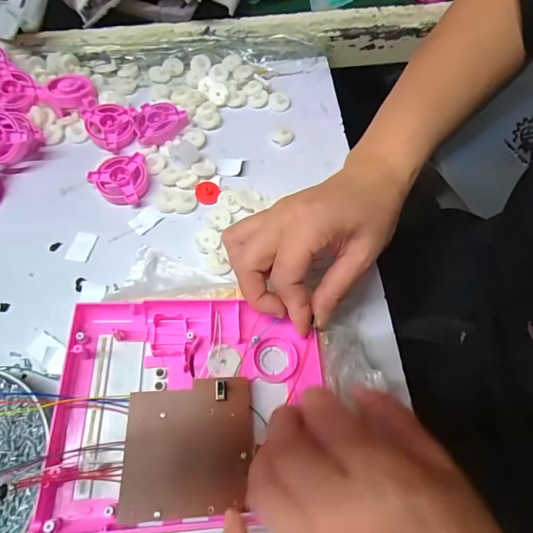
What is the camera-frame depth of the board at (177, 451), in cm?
21.9
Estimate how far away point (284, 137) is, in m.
0.38
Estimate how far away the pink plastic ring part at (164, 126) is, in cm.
38.1
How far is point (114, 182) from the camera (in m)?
0.35
